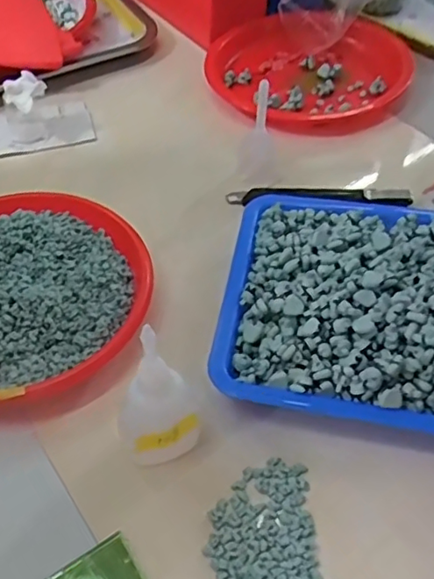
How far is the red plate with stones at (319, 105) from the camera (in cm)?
54.5
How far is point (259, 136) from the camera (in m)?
0.43
